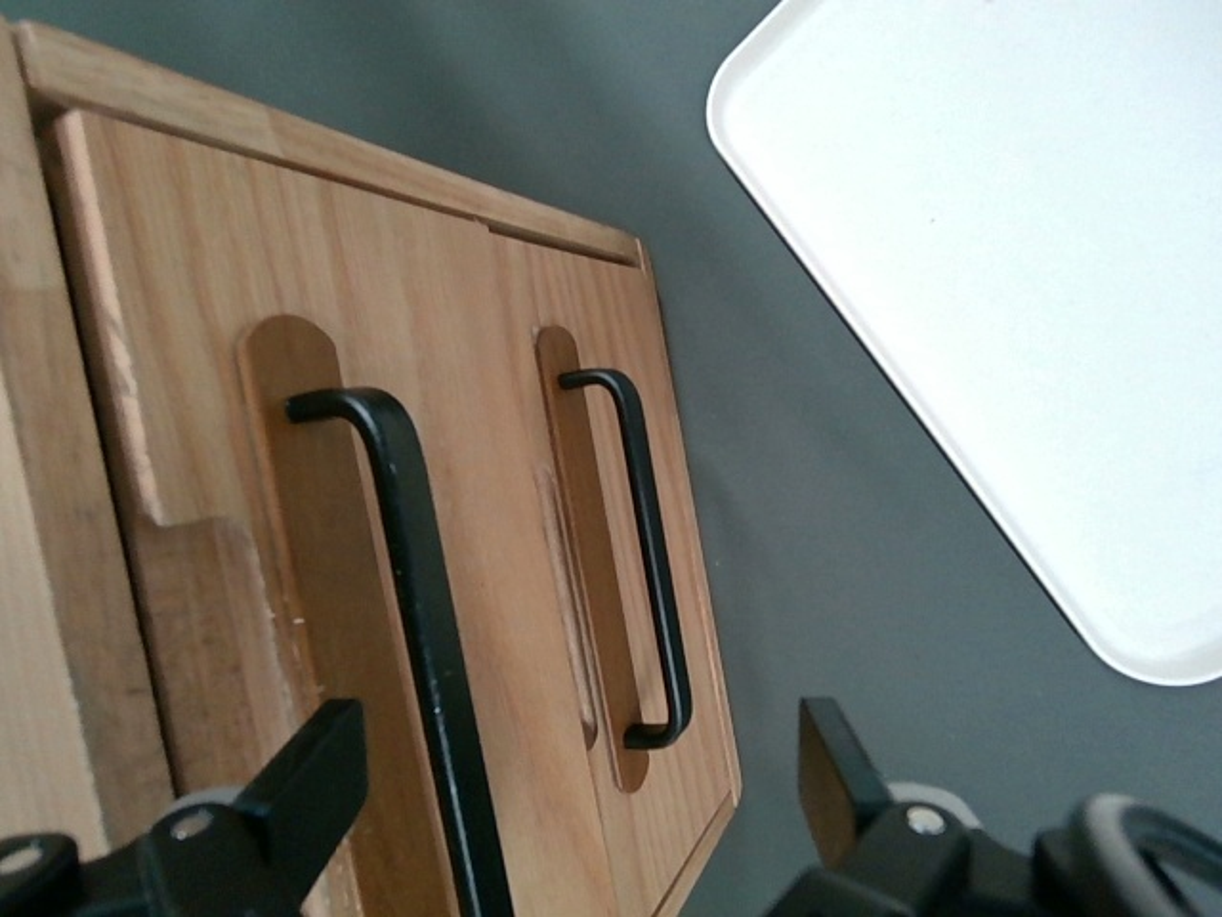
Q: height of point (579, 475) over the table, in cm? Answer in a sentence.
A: Point (579, 475) is 13 centimeters above the table.
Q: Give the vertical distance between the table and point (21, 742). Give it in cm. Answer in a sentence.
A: Measured up from the table, point (21, 742) is at 34 centimeters.
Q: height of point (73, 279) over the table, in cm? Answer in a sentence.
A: Relative to the table, the height of point (73, 279) is 32 centimeters.
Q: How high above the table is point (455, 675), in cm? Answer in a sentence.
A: Measured up from the table, point (455, 675) is at 27 centimeters.
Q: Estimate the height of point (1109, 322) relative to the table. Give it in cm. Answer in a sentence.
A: Point (1109, 322) is 0 centimeters above the table.
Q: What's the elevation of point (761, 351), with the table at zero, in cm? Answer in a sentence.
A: Relative to the table, the height of point (761, 351) is 0 centimeters.
